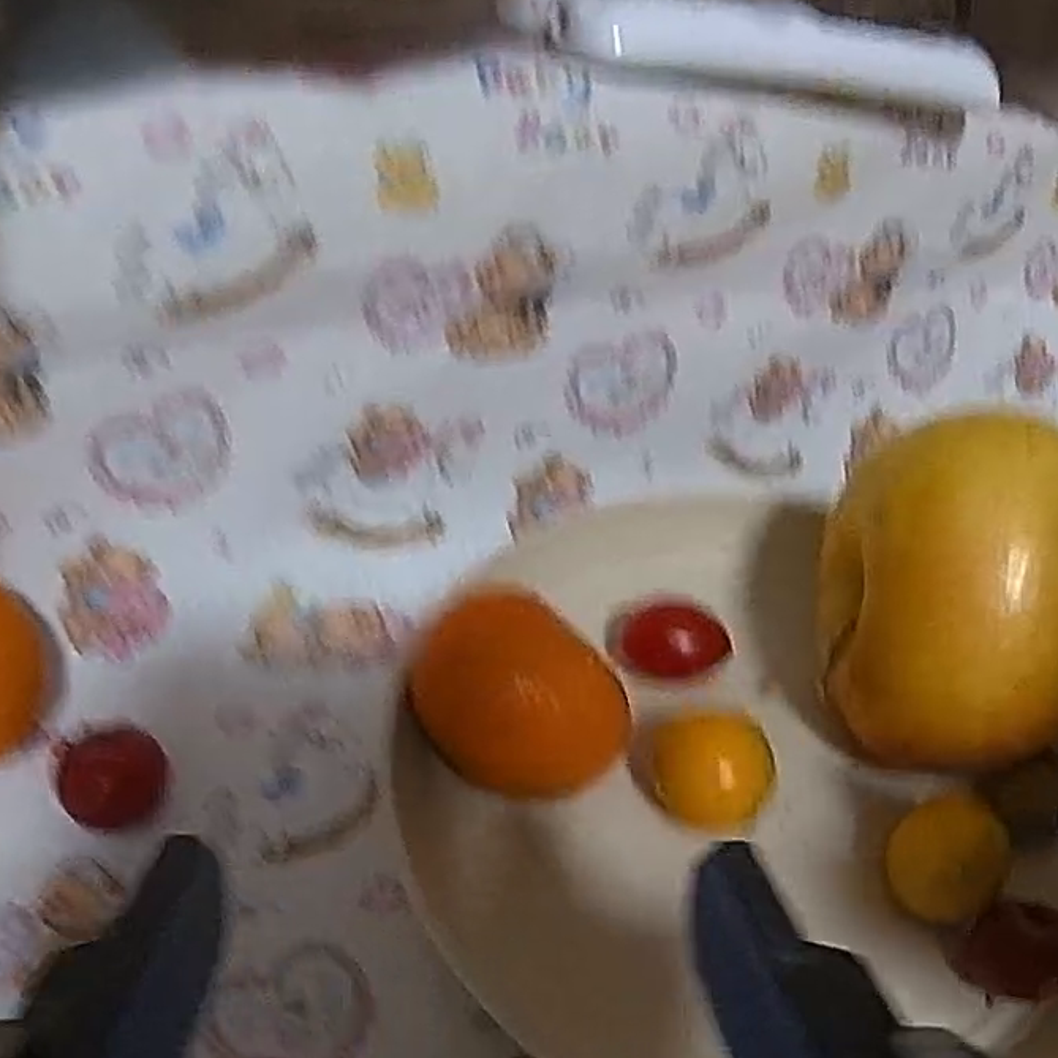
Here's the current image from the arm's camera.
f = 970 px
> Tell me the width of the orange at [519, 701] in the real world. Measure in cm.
4.8 centimeters.
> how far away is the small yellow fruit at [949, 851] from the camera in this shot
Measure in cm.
18.3 centimeters.
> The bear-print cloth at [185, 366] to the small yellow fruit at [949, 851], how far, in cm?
20.8 centimeters.
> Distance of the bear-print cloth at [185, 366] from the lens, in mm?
226 millimeters.
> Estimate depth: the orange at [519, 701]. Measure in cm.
19.8 centimeters.
